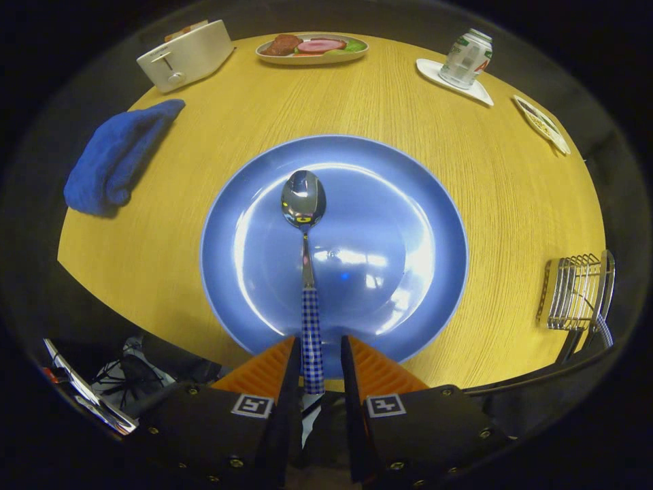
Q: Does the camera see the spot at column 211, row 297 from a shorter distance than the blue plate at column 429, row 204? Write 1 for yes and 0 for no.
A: 1
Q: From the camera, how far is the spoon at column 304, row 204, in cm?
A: roughly 16.3 centimetres
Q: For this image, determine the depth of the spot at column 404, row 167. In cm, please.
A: roughly 17.1 centimetres
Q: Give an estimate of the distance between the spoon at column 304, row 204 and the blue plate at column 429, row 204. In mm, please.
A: roughly 101 millimetres
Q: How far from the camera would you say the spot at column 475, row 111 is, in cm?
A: roughly 21.7 centimetres
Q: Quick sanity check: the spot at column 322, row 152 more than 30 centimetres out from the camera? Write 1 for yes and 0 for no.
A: 0
